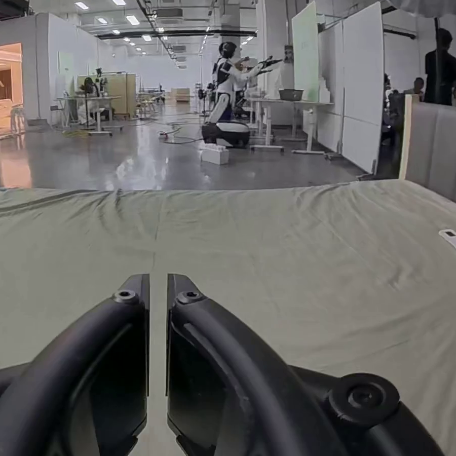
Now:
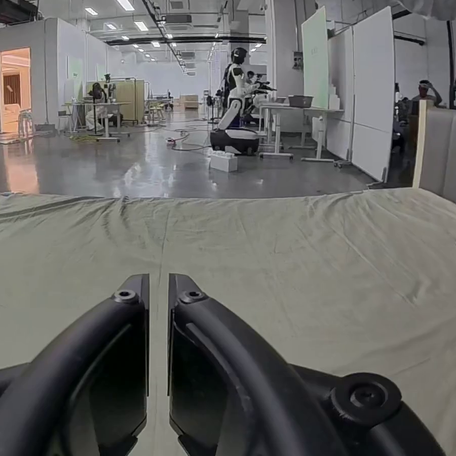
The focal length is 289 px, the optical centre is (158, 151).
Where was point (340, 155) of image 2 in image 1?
[331, 147]
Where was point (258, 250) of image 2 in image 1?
[246, 238]
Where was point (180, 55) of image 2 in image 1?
[171, 48]
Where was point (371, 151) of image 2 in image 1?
[360, 143]
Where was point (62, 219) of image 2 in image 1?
[58, 212]
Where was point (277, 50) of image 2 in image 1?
[268, 44]
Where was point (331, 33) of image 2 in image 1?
[321, 27]
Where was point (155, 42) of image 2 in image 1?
[146, 36]
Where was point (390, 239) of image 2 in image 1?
[374, 229]
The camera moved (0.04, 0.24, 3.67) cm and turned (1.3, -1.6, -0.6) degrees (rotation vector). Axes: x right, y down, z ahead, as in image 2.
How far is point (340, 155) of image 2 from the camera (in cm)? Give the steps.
Match in image 1: (331, 147)
Lens distortion: too large to triangulate
Estimated depth ≈ 344.4 cm
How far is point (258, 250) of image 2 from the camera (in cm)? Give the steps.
Match in image 1: (246, 238)
Lens distortion: too large to triangulate
Estimated depth ≈ 64.6 cm
